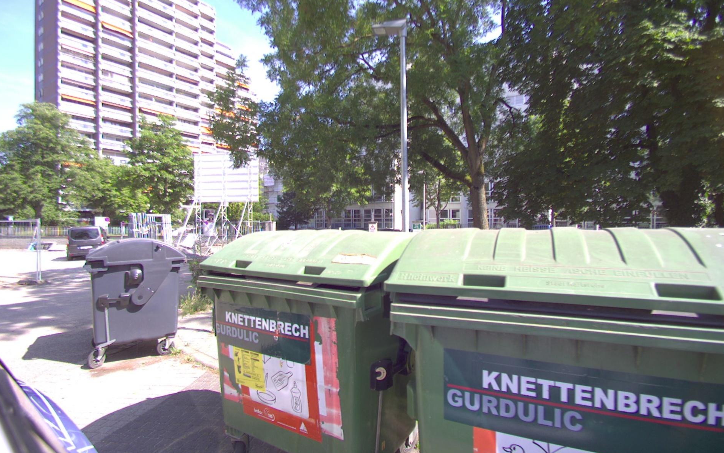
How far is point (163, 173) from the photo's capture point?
3099 centimetres

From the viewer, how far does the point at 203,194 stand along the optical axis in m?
27.8

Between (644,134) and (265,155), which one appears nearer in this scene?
(265,155)

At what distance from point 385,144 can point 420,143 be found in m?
2.01

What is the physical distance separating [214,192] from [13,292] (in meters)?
18.1

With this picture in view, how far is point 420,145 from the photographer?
50.4 ft

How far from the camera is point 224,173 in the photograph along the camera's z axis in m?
27.5

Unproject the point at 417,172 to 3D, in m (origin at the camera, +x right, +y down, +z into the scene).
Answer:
(2.97, -2.82, 20.38)

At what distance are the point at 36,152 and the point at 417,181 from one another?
35.1m

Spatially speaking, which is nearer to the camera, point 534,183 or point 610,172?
point 610,172

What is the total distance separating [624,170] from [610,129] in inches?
79.8

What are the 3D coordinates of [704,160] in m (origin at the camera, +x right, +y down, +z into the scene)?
(9.47, -1.78, 10.65)

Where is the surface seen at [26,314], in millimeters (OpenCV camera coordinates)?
(-6349, 1624, 7126)

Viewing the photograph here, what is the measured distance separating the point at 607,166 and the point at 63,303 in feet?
52.4

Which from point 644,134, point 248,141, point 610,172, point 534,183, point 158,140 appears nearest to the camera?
point 248,141

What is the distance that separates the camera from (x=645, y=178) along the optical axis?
516 inches

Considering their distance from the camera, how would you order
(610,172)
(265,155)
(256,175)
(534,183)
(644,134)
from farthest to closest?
(256,175) → (644,134) → (534,183) → (610,172) → (265,155)

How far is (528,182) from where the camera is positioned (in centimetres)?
1452

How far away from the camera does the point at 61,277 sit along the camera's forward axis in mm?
13990

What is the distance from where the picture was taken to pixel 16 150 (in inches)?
1400

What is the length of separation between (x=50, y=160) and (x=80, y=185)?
19.2 feet

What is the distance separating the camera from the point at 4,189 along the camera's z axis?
33.0 meters

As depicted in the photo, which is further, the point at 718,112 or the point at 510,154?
the point at 510,154
